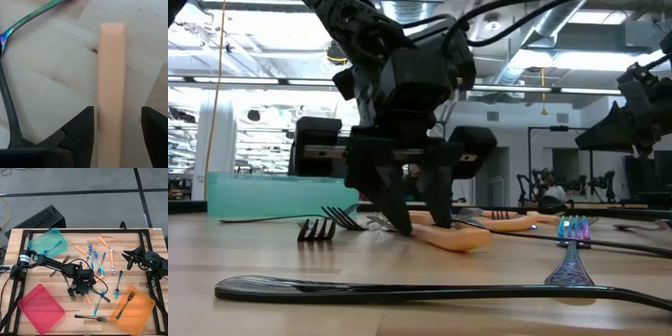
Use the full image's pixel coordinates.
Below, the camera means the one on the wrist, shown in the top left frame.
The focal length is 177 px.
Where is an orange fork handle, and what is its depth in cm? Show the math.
Pixel: (111, 77)
Opposite edges: (97, 101), (124, 101)
Size in the image = 124 - 97 = 27 px
True size ≈ 1.8 cm
Depth = focal length · true size / size in the image = 177 · 1.8 / 27 = 11.8 cm
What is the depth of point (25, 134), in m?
0.117
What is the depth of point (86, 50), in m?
0.132
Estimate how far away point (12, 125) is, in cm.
11.7
